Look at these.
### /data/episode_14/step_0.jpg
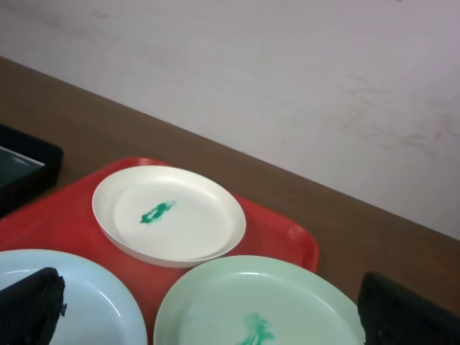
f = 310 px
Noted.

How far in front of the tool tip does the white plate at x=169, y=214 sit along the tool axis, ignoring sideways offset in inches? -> 10.6
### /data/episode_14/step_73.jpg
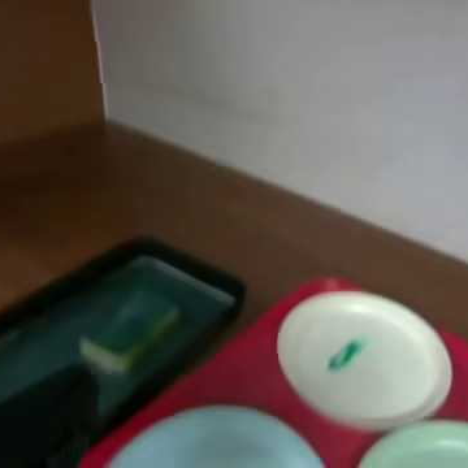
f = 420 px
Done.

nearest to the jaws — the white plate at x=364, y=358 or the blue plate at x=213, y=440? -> blue plate
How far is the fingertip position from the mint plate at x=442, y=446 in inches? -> 13.9
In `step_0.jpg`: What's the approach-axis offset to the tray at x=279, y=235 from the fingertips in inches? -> 11.0
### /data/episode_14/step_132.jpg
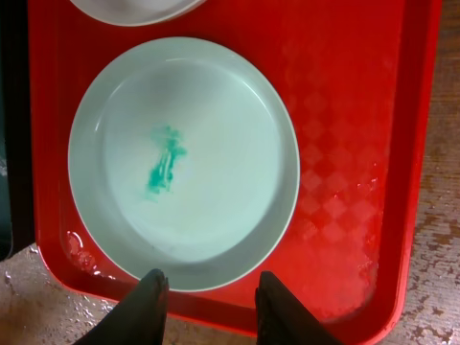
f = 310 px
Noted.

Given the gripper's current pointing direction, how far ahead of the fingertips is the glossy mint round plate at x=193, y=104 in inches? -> 6.5
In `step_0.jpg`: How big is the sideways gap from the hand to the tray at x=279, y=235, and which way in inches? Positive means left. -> -3.7
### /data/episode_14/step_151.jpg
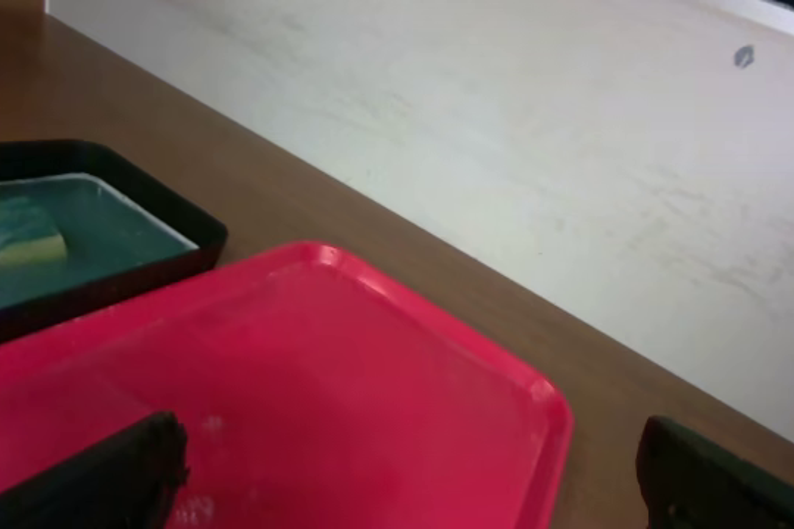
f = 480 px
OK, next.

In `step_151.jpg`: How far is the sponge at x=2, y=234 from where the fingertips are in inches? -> 14.0
